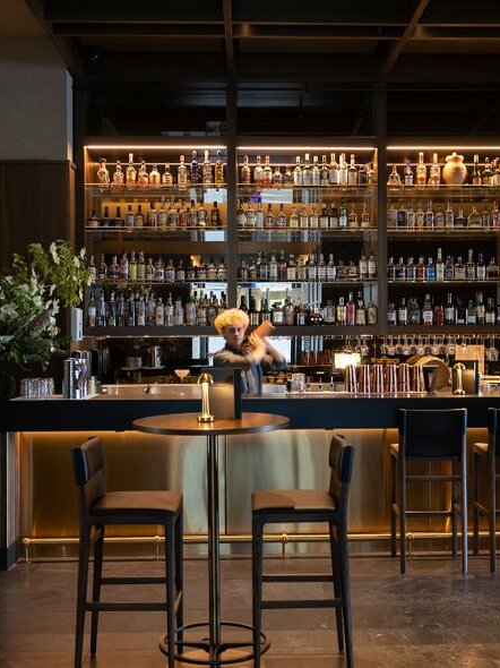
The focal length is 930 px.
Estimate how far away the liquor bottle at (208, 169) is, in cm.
793.4
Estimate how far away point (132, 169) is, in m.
7.914
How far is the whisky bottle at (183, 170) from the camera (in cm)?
793.8
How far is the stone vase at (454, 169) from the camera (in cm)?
802.3
